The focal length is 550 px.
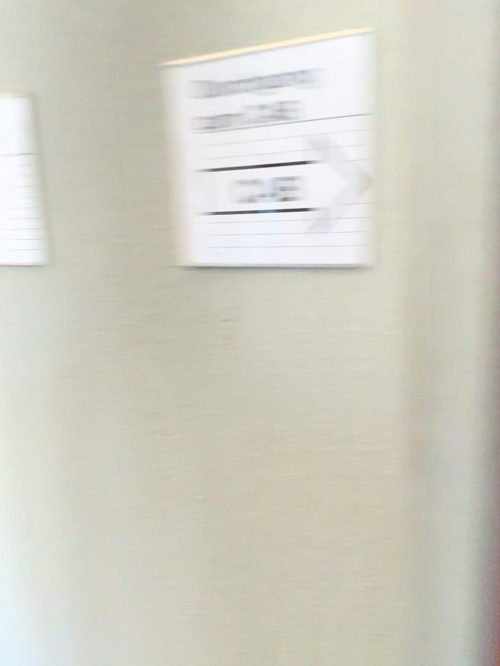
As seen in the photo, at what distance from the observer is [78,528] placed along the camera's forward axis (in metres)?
0.81

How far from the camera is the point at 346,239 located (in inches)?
21.7

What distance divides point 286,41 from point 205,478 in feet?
1.64

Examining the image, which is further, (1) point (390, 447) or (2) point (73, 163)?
(2) point (73, 163)

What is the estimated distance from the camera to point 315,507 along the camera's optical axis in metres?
0.63

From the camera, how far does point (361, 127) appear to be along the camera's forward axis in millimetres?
521

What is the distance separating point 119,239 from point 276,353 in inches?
9.4

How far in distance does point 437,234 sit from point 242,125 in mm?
229

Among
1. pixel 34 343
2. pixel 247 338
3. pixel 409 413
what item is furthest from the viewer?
pixel 34 343

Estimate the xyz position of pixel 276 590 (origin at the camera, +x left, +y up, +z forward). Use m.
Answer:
(-0.03, -0.33, 0.68)

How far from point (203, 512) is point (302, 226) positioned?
0.38 m

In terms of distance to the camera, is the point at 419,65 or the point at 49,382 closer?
the point at 419,65

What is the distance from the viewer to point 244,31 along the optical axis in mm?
549

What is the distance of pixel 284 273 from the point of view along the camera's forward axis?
1.94 feet

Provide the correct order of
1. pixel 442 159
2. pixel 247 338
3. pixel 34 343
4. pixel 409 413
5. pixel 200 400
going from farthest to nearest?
1. pixel 34 343
2. pixel 200 400
3. pixel 247 338
4. pixel 409 413
5. pixel 442 159

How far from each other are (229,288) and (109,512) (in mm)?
384

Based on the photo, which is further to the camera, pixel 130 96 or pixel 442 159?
pixel 130 96

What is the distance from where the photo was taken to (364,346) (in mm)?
568

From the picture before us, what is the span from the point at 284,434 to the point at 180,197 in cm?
29

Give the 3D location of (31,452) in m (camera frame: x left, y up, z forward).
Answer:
(0.32, -0.19, 0.83)

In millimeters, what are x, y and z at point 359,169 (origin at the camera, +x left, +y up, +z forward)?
(-106, 150, 531)

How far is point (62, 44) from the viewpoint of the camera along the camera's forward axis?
654mm

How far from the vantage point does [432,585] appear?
21.6 inches
